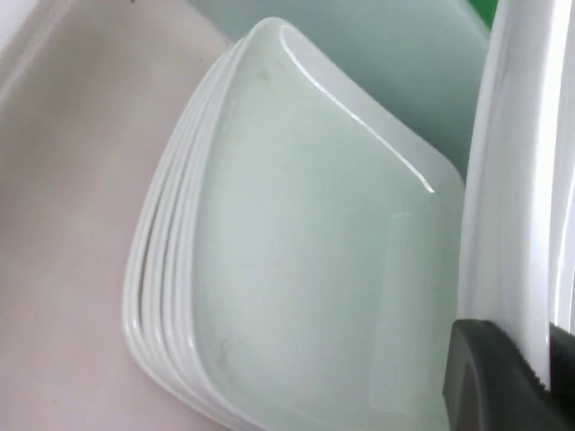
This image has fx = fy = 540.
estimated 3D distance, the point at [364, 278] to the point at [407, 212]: 7.9 centimeters
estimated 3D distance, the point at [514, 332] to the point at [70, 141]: 25.7 centimeters
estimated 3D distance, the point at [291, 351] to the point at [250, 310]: 3.5 centimeters
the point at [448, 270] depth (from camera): 41.0 centimeters
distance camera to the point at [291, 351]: 29.6 centimeters
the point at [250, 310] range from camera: 28.5 centimeters
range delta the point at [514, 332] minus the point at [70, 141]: -19.1 centimeters
